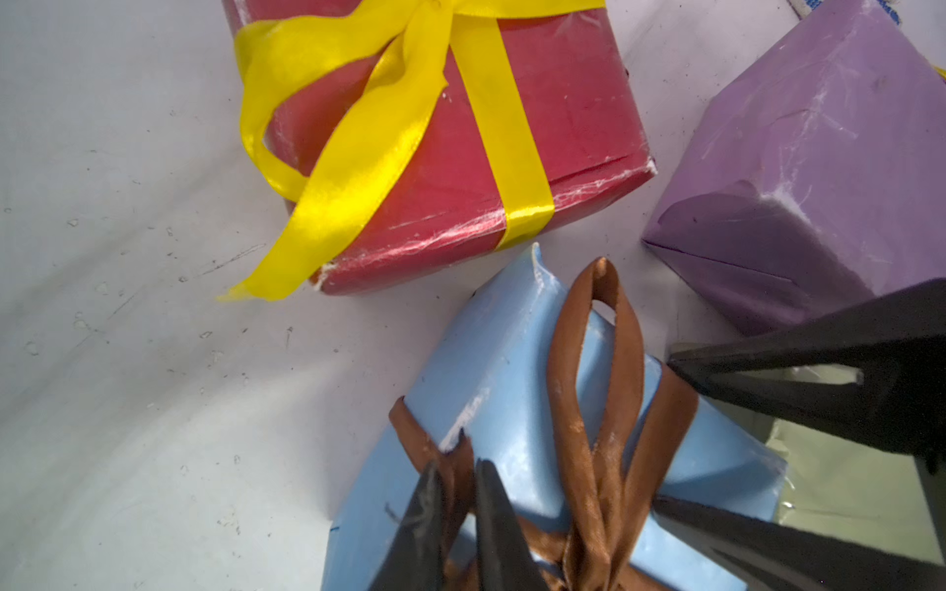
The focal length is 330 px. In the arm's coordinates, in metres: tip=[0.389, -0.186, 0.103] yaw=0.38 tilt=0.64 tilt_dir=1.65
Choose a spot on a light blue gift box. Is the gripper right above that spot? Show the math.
Light blue gift box: at (502, 410)
Going straight down, the gripper lands at: (465, 479)
Offset right in the picture ≈ 0.012 m
Offset up in the picture ≈ 0.018 m
Picture right, in the arm's axes = (cos(yaw), sin(yaw)) = (cos(0.38), sin(0.38)) = (0.929, 0.371)
Picture up, in the arm's axes = (-sin(yaw), cos(yaw)) = (-0.371, 0.929)
Move = offset right × picture right + offset up × picture up = 0.012 × (0.929, 0.371) + 0.018 × (-0.371, 0.929) = (0.004, 0.021) m
New position = tip + move = (0.389, -0.186) + (0.004, 0.021) = (0.393, -0.165) m
Distance to move = √(0.004² + 0.021²) = 0.021 m
Lined up (within 0.02 m)? 0.021 ≥ 0.02, so no
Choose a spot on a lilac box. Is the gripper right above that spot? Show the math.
Lilac box: at (820, 154)
Going straight down, the gripper lands at: (465, 479)
Offset right in the picture ≈ 0.161 m
Offset up in the picture ≈ 0.112 m
Picture right, in the arm's axes = (cos(yaw), sin(yaw)) = (cos(0.38), sin(0.38)) = (0.929, 0.371)
Picture up, in the arm's axes = (-sin(yaw), cos(yaw)) = (-0.371, 0.929)
Move = offset right × picture right + offset up × picture up = 0.161 × (0.929, 0.371) + 0.112 × (-0.371, 0.929) = (0.108, 0.164) m
New position = tip + move = (0.389, -0.186) + (0.108, 0.164) = (0.497, -0.022) m
Distance to move = √(0.108² + 0.164²) = 0.196 m
Lined up (within 0.02 m)? 0.196 ≥ 0.02, so no
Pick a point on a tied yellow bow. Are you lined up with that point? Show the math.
Tied yellow bow: at (359, 144)
Going straight down, the gripper lands at: (465, 479)
Offset right in the picture ≈ -0.031 m
Offset up in the picture ≈ 0.084 m
Picture right, in the arm's axes = (cos(yaw), sin(yaw)) = (cos(0.38), sin(0.38)) = (0.929, 0.371)
Picture up, in the arm's axes = (-sin(yaw), cos(yaw)) = (-0.371, 0.929)
Move = offset right × picture right + offset up × picture up = -0.031 × (0.929, 0.371) + 0.084 × (-0.371, 0.929) = (-0.060, 0.067) m
New position = tip + move = (0.389, -0.186) + (-0.060, 0.067) = (0.329, -0.119) m
Distance to move = √((-0.060)² + 0.067²) = 0.090 m
Lined up (within 0.02 m)? 0.090 ≥ 0.02, so no
